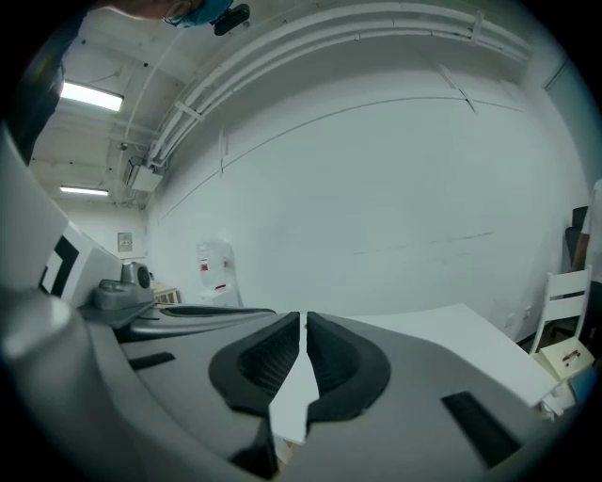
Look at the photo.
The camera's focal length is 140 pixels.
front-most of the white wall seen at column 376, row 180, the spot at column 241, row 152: The white wall seen at column 376, row 180
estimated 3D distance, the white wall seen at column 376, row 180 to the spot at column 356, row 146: 0.29 metres
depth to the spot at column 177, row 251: 1.91 metres
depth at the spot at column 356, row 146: 0.83 metres
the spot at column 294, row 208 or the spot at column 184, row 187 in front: The spot at column 294, row 208
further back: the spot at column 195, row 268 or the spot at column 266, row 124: The spot at column 195, row 268
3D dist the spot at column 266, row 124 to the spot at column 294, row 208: 0.96 metres
